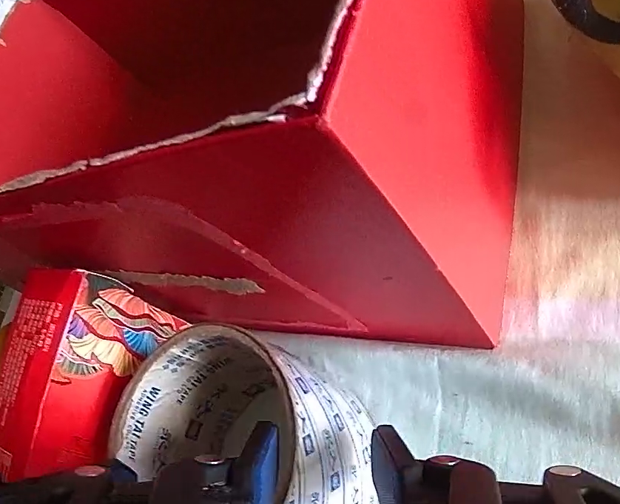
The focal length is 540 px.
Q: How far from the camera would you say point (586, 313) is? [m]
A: That's 0.178 m.
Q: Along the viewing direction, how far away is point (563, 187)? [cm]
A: Depth: 20.5 cm.
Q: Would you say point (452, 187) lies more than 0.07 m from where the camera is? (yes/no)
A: yes
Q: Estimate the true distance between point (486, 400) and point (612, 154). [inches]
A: The distance is about 4.4 in.
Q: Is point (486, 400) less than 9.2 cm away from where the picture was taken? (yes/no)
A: no
